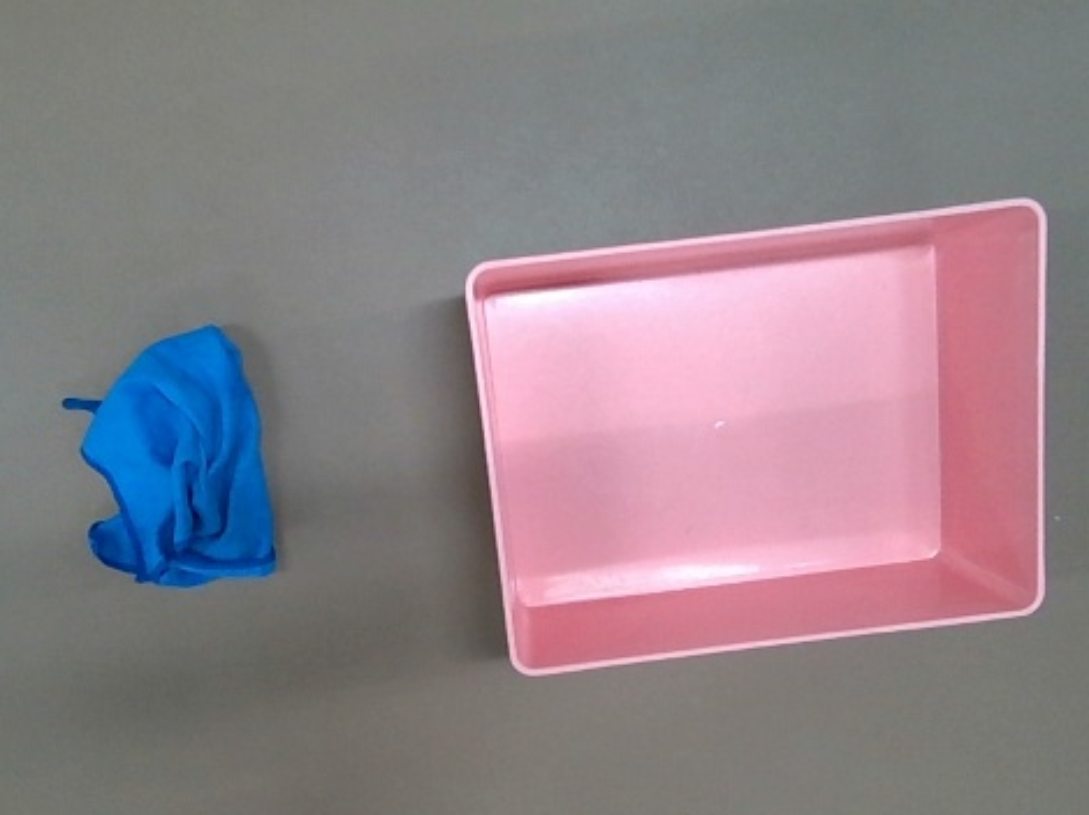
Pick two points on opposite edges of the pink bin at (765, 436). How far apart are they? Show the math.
Actual size ≈ 33.4 cm
Opposite edges: (490, 471), (1042, 405)
Apparent size = sqrt((1042 - 490)^2 + (471 - 405)^2) = 556 px
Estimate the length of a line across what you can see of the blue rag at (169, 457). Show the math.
Actual size ≈ 15.8 cm
Opposite edges: (149, 348), (194, 585)
Apparent size = sqrt((194 - 149)^2 + (585 - 348)^2) = 241 px
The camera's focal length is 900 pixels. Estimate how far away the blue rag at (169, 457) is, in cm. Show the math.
Distance = focal length * actual size / apparent size = 900 * 15.8 / 241 = 59.0 cm
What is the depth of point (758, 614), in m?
0.570
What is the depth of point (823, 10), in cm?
55.1
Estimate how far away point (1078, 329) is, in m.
0.594
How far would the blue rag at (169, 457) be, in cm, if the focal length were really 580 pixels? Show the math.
Distance = focal length * actual size / apparent size = 580 * 15.8 / 241 = 38.0 cm
